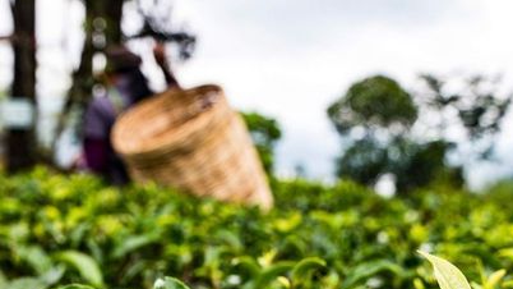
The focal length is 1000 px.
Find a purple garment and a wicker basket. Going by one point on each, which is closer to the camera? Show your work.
Purple garment: at (106, 122), depth ~ 383.1 cm
Wicker basket: at (193, 146), depth ~ 315.3 cm
Compare the depths: 315.3 < 383.1
Answer: wicker basket
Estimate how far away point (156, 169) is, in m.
3.199
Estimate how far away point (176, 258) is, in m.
1.997
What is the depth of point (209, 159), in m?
3.223
